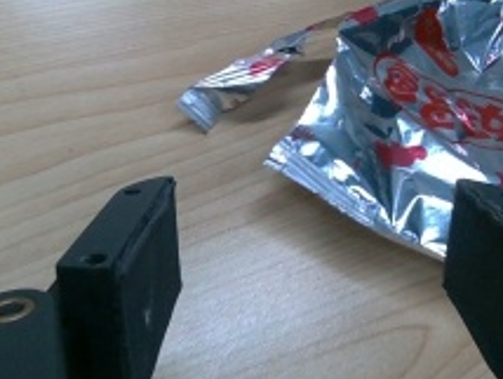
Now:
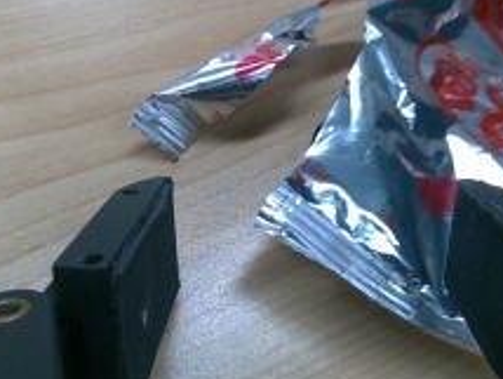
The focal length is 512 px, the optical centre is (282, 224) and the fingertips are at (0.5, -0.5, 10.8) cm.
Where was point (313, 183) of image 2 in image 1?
[303, 139]
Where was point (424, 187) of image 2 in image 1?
[379, 147]
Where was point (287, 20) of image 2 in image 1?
[283, 40]
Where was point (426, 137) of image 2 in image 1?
[381, 117]
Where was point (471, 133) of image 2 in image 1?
[413, 116]
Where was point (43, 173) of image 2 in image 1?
[114, 138]
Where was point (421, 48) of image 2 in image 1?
[378, 59]
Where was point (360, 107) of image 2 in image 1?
[335, 92]
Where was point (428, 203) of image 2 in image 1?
[382, 159]
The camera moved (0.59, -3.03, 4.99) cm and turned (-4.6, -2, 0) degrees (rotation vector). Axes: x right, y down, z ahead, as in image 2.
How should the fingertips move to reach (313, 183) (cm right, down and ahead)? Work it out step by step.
In image 1: (303, 139)
Lens distortion: small
With the camera's turn undone = (303, 139) rotated by (4.6, 2, 0) degrees = (321, 96)
Disparity in y = 96 - 183 = -87 px
Pixels from centre = 96 - 224 = -128 px
Depth = (focal length · move down - pixels from centre · move ahead) / disparity = (512 · (-3.03) - (-128) · 4.99) / (-87) = (-1551.36 - (-638.72)) / (-87) = -912.64 / (-87) = 10.5 cm
Right of the camera = (x - centre x) · depth / focal length = (313 - 282) · 10.5 / 512 = 0.6 cm
Down from the camera = (y - centre y) · depth / focal length = (183 - 224) · 10.5 / 512 = -0.8 cm
From the fingertips = (right, down, depth) - fingertips = (0.6, -0.8, 10.5) - (0.5, -0.5, 10.8) = (0.1, -0.3, -0.3) cm
If I closed now, would that point be between the fingertips? yes
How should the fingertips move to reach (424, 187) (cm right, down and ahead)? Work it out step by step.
In image 1: (379, 147)
Lens distortion: small
With the camera's turn undone = (379, 147) rotated by (4.6, 2, 0) degrees = (399, 104)
Disparity in y = 104 - 187 = -83 px
Pixels from centre = 104 - 224 = -120 px
Depth = (focal length · move down - pixels from centre · move ahead) / disparity = (512 · (-3.03) - (-120) · 4.99) / (-83) = (-1551.36 - (-598.8)) / (-83) = -952.56 / (-83) = 11.5 cm
Right of the camera = (x - centre x) · depth / focal length = (424 - 282) · 11.5 / 512 = 3.2 cm
Down from the camera = (y - centre y) · depth / focal length = (187 - 224) · 11.5 / 512 = -0.8 cm
From the fingertips = (right, down, depth) - fingertips = (3.2, -0.8, 11.5) - (0.5, -0.5, 10.8) = (2.7, -0.3, 0.7) cm
If I closed now, would that point be between the fingertips? maybe
